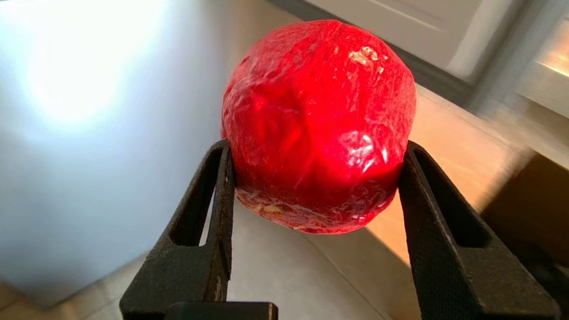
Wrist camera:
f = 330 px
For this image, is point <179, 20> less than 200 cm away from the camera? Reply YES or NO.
YES
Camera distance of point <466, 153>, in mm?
Depth: 1480 mm.
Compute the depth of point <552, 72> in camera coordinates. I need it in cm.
Roughly 37.3 cm from the viewpoint.
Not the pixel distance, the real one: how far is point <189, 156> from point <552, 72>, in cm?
Looks like 76.1 cm.
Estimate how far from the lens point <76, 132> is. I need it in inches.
Somewhere near 24.9 in.
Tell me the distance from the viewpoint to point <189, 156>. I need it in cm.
Maybe 87.4 cm.
